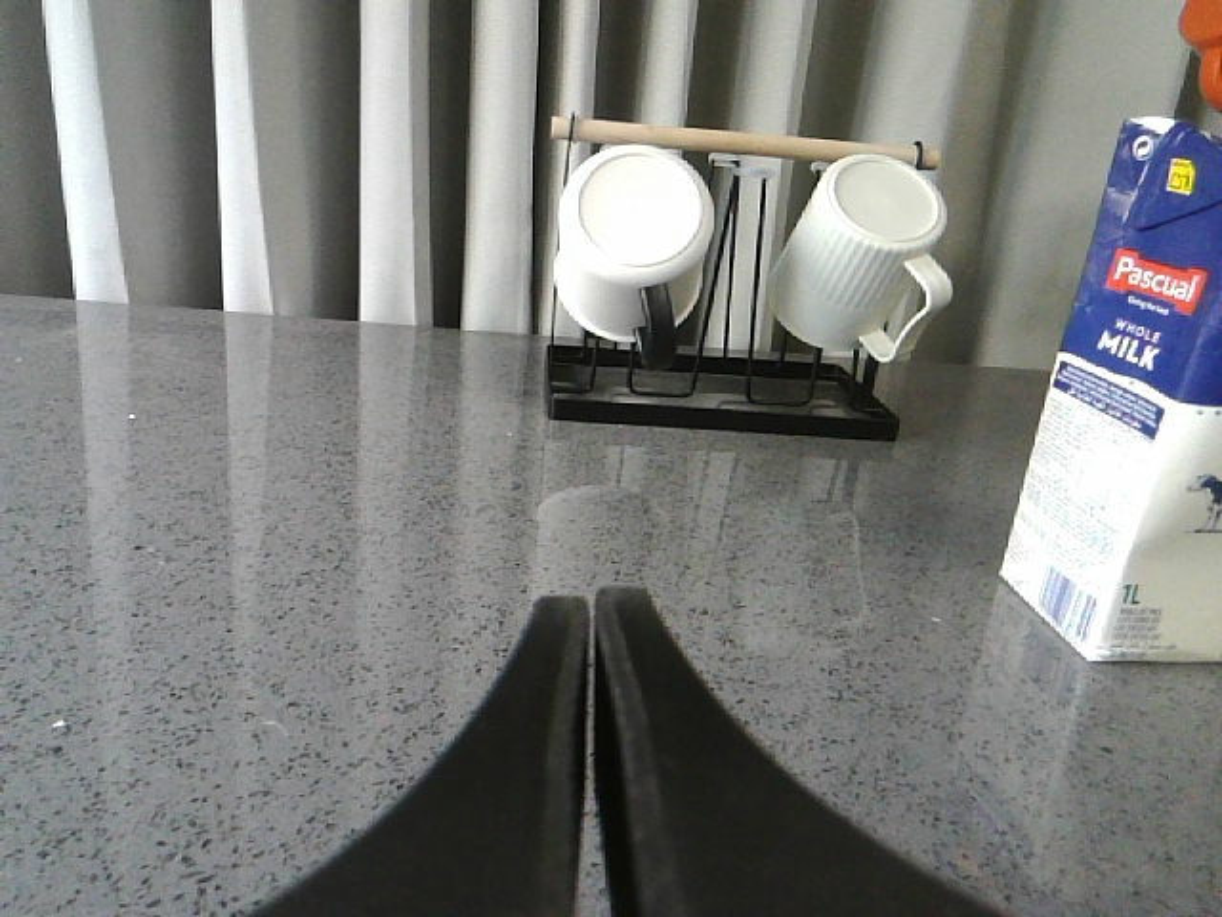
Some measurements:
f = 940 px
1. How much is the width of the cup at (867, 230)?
about 9.7 centimeters
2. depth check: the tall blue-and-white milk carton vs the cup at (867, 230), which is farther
the cup
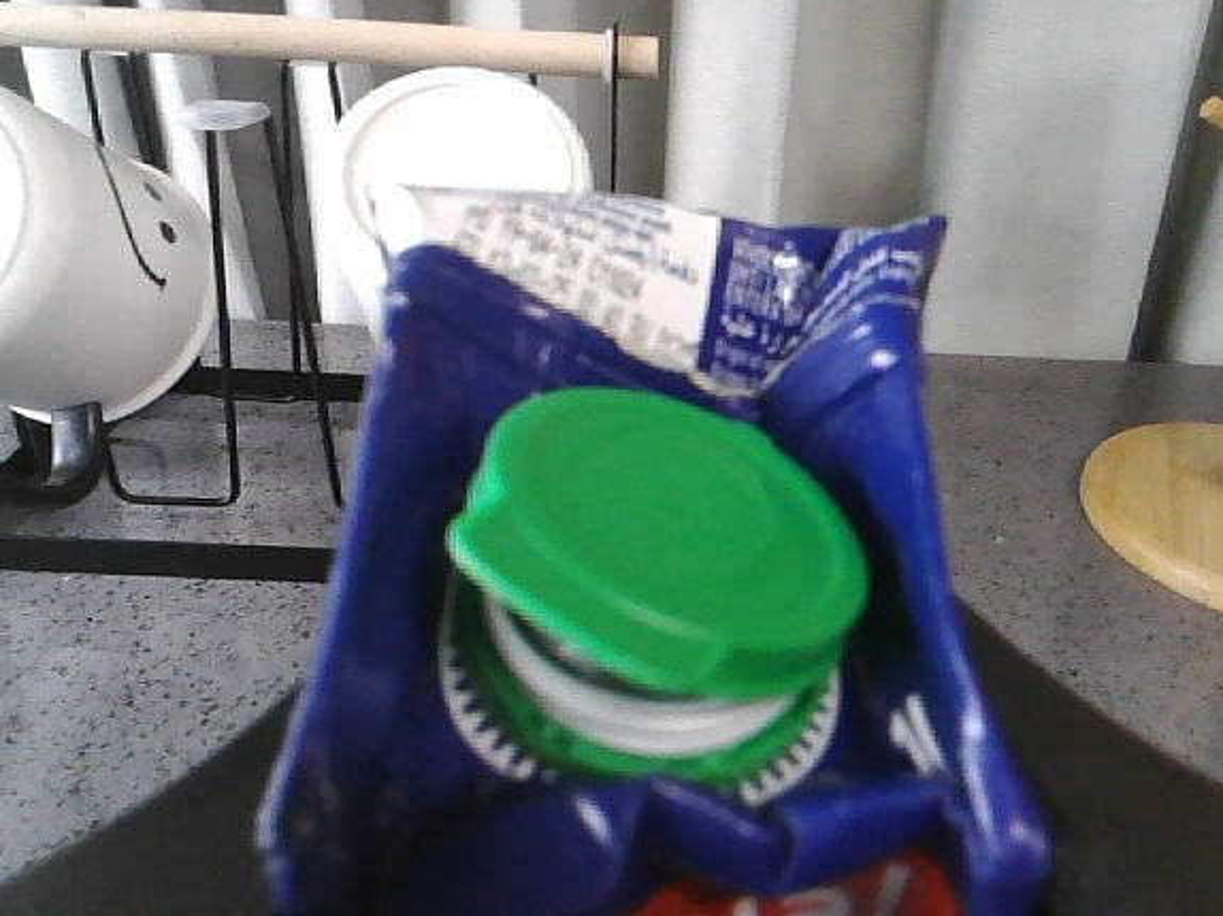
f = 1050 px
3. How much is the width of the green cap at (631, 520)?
about 2.8 centimeters
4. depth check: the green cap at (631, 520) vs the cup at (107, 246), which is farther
the cup
